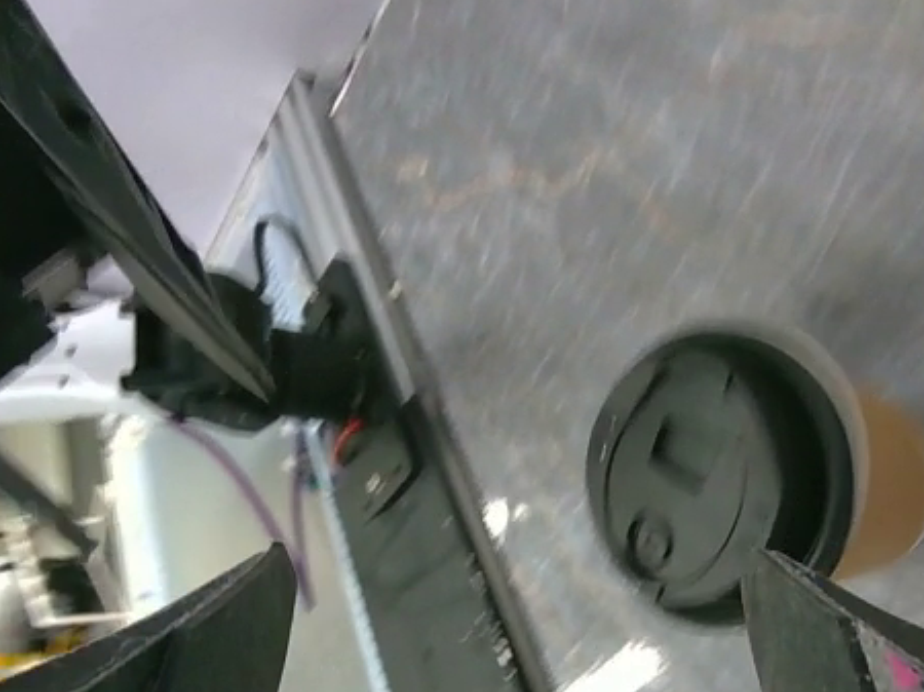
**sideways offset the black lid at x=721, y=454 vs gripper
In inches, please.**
right 2.1 inches

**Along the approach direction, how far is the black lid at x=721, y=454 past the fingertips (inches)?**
2.3 inches

